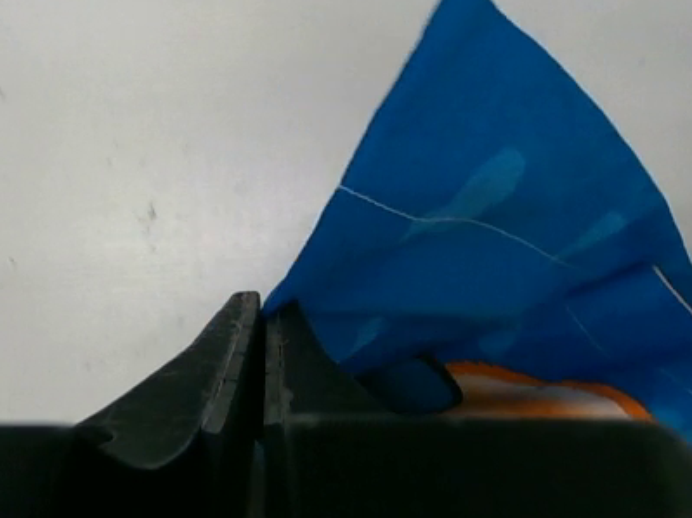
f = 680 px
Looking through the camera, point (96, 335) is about 43.5 cm away.
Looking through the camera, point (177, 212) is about 44.4 cm away.
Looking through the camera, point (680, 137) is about 47.2 cm away.
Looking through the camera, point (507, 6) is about 47.1 cm away.
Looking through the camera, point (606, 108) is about 46.8 cm away.
